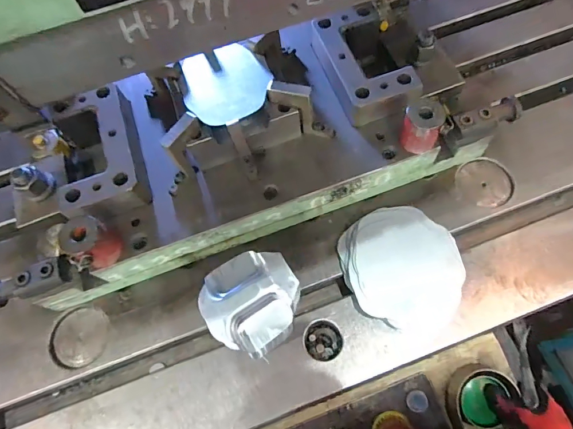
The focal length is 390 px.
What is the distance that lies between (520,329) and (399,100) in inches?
16.42

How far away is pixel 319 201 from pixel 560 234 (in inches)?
14.34

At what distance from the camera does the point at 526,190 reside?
0.59 meters

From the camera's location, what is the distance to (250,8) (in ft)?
0.95

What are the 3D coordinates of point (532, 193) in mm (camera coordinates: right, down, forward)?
(384, -34, 592)

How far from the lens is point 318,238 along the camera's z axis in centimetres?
59.7

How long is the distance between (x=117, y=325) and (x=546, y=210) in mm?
685

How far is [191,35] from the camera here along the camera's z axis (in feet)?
0.96

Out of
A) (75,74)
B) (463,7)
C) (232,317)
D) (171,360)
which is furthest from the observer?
(463,7)

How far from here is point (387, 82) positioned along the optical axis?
0.53m

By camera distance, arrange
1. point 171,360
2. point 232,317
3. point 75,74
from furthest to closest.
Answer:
point 171,360, point 232,317, point 75,74

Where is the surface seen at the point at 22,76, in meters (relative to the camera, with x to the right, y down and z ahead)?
(-0.183, -0.096, 0.282)

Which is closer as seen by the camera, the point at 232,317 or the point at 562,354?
the point at 232,317

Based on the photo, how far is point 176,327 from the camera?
0.57m

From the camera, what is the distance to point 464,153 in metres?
0.57

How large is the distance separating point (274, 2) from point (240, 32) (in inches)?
1.33

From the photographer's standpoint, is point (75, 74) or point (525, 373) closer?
point (75, 74)

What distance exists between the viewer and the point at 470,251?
1.825ft

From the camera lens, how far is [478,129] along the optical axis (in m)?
0.54

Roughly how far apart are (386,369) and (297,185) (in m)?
0.27

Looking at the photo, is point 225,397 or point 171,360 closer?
point 225,397

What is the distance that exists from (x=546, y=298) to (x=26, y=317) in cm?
72.7

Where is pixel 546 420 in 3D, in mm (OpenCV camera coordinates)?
(322, 254, 469)
